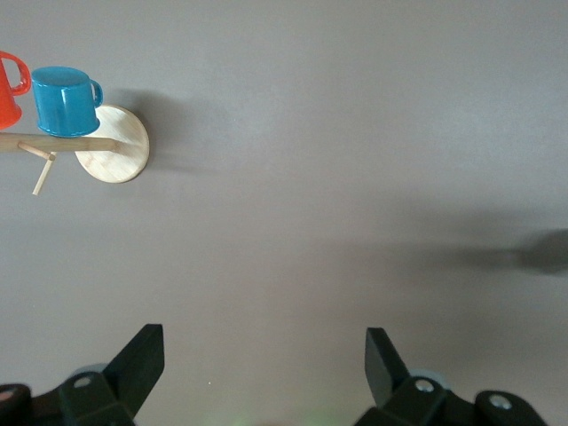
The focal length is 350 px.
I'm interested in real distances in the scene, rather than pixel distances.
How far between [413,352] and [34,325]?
735mm

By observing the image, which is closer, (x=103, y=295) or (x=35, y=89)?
(x=35, y=89)

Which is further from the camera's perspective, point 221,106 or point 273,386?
point 273,386

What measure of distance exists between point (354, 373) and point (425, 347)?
14.0cm

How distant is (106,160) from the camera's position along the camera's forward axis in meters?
0.587

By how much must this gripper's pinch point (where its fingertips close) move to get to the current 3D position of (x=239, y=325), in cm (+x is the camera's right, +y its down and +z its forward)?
(-7.9, 14.1, 48.0)

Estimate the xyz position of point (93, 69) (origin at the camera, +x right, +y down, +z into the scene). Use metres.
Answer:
(-0.324, -0.247, 0.571)

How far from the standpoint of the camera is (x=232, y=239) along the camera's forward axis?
2.008 feet

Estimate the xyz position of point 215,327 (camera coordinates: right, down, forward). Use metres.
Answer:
(-0.135, 0.208, 0.648)

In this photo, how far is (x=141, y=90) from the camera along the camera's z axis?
1.877ft

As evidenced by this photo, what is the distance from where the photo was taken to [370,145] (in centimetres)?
56.5

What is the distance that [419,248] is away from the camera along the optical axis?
1.947 feet

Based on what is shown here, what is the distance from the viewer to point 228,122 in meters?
0.573

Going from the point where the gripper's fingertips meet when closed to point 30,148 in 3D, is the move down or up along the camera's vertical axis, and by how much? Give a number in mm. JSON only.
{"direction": "up", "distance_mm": 139}

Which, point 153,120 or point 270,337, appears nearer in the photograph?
point 153,120

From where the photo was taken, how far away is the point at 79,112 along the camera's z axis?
44.5cm

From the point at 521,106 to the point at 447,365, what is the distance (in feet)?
1.526

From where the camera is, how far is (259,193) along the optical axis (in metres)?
0.593

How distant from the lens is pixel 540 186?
1.835 feet

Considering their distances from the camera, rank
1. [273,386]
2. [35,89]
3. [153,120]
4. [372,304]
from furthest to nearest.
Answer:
1. [273,386]
2. [372,304]
3. [153,120]
4. [35,89]

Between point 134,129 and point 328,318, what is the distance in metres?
0.473

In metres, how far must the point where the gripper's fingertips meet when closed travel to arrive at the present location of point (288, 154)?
0.445

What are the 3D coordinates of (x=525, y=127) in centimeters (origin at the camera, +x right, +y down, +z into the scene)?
(38.1, -14.3, 54.3)

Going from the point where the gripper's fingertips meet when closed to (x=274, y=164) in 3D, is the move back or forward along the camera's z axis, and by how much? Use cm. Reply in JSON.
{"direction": "forward", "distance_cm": 41.7}

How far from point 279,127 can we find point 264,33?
14.7cm

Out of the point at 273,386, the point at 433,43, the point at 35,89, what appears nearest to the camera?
the point at 35,89

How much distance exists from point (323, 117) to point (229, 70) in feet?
0.561
